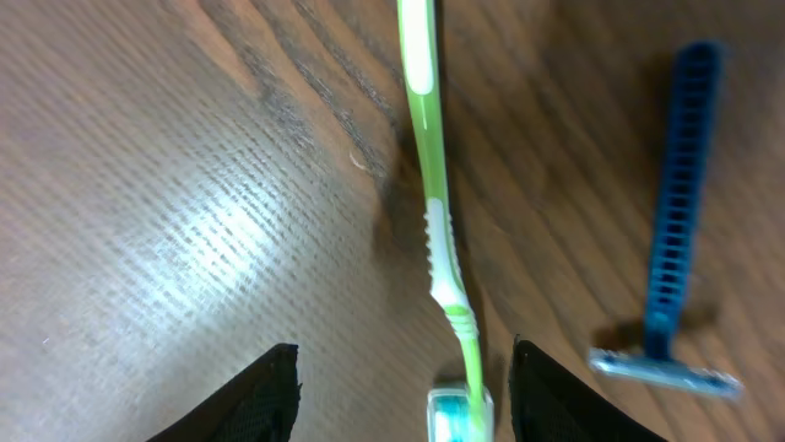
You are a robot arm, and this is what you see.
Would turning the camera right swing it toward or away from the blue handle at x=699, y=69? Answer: toward
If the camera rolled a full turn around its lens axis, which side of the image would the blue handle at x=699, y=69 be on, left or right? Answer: right
